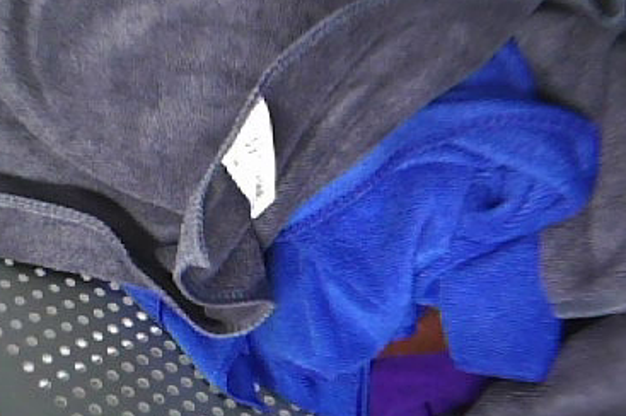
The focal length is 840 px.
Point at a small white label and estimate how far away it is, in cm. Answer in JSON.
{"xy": [251, 162], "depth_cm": 27.6}
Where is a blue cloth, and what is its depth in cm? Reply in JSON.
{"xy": [439, 241], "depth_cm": 32.2}
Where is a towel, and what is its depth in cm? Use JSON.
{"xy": [96, 86], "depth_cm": 33.4}
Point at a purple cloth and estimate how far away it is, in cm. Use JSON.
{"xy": [422, 399], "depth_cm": 38.7}
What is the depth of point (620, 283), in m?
0.284
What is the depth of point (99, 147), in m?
0.345
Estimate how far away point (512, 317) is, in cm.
32.2
